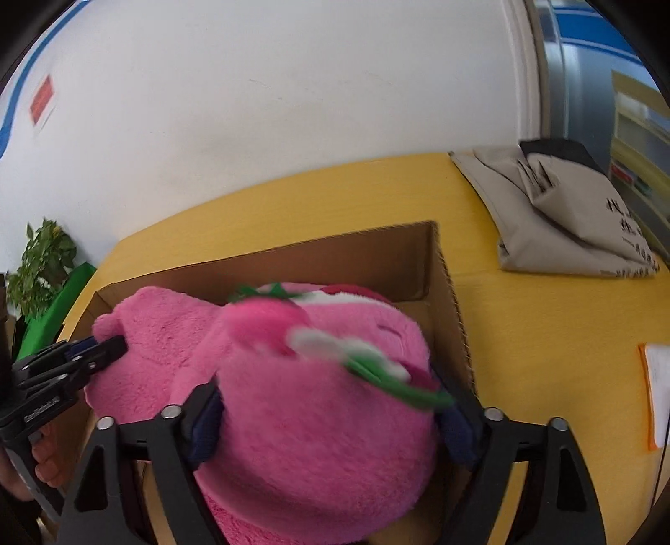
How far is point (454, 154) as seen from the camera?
427 mm

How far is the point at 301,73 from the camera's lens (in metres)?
0.378

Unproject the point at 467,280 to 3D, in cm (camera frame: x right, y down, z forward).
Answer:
(13.6, -1.0, 23.4)

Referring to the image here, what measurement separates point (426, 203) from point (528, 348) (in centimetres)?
25.1

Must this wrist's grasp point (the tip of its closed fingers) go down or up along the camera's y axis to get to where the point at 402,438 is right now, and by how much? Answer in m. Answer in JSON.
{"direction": "down", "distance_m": 0.019}

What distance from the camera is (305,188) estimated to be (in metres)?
0.474

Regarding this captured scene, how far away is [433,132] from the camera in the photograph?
1.490ft

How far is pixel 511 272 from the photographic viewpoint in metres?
0.225

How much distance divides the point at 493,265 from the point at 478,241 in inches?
1.65

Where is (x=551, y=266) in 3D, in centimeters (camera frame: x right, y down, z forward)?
(23.7, -2.6, 20.2)

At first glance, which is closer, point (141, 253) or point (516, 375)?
point (516, 375)

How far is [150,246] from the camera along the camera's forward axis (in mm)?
527

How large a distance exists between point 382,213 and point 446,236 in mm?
102

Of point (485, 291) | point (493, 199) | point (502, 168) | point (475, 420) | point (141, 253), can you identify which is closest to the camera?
point (475, 420)

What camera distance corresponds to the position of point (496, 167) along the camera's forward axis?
318mm

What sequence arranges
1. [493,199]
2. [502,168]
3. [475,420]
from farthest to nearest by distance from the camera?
[502,168], [493,199], [475,420]

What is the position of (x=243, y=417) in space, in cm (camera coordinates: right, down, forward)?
(-3.2, 4.6, 8.2)

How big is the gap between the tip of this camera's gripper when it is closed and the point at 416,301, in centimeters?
10.3

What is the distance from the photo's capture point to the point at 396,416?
8.4cm

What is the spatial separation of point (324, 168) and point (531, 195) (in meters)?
0.429

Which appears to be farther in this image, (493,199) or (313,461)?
(493,199)

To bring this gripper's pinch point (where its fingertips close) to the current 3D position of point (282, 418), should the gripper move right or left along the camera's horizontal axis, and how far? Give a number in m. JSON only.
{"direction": "left", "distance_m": 0.018}

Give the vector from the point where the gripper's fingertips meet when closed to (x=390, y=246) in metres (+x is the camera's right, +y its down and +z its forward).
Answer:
(0.039, -0.066, 0.040)

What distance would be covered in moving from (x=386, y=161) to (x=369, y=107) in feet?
0.411

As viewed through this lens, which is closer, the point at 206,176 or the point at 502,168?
the point at 502,168

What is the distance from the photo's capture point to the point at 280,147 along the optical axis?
0.505 metres

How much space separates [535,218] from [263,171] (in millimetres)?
552
